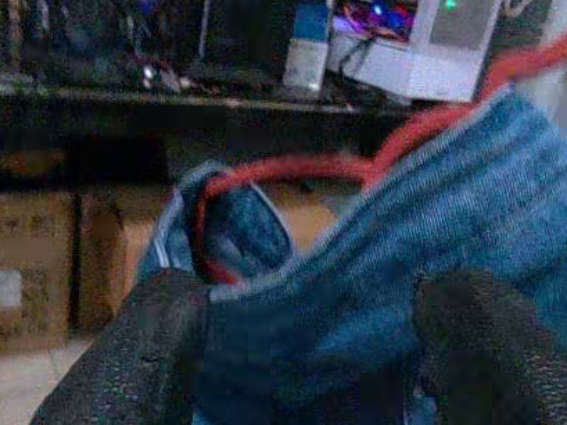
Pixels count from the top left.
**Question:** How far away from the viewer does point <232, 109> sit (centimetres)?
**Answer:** About 94.0 cm.

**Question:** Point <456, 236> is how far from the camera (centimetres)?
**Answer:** About 13.1 cm.

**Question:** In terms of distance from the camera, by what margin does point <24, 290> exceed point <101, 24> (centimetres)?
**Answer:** About 16.2 cm.

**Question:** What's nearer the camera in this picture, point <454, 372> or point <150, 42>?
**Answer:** Point <454, 372>.

